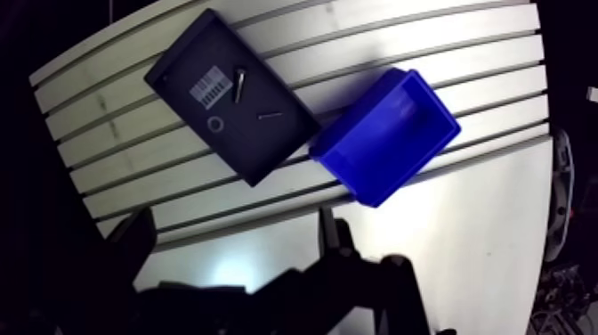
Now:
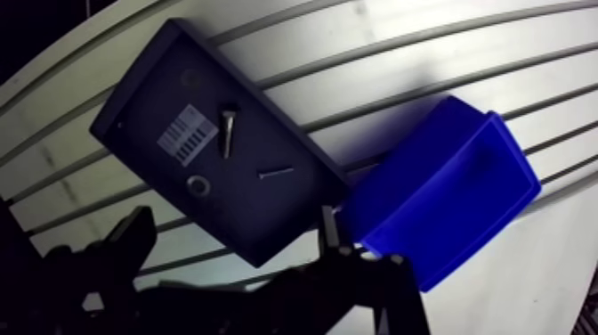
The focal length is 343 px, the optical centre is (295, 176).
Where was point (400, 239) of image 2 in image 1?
[360, 174]
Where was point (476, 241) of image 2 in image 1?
[413, 167]
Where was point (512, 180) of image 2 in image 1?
[440, 126]
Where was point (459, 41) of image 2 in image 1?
[399, 30]
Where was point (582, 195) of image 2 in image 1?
[517, 155]
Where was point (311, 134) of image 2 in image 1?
[295, 91]
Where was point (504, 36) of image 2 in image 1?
[434, 27]
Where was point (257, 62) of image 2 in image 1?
[261, 41]
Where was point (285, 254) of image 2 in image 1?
[274, 183]
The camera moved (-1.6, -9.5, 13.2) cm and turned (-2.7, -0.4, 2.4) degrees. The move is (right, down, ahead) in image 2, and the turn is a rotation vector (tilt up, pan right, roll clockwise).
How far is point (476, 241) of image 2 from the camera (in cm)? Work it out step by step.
Match in image 1: (413, 167)
Lens distortion: too large to triangulate
Depth ≈ 27.5 cm
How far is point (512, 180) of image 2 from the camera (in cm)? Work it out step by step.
Match in image 1: (440, 126)
Lens distortion: too large to triangulate
Depth ≈ 27.5 cm
